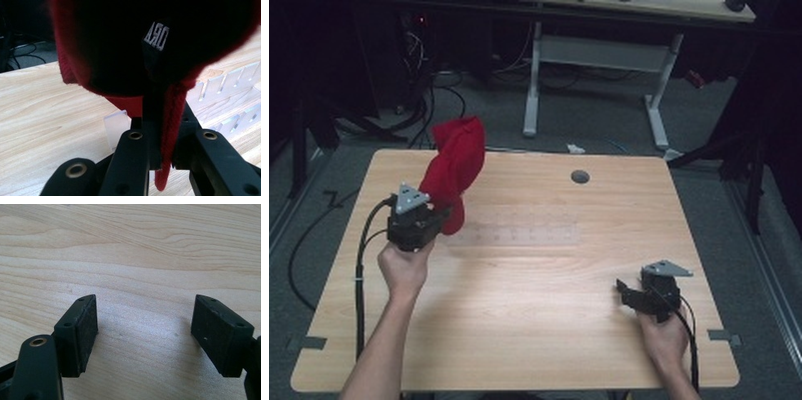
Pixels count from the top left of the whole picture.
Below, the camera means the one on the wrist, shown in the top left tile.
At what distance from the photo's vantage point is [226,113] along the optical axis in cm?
39.0

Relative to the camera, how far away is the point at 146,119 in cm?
8.6

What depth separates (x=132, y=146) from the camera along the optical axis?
0.214ft

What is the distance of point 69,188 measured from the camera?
2.00 inches

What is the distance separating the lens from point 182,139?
0.076 meters

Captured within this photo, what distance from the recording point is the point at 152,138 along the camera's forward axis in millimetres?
80
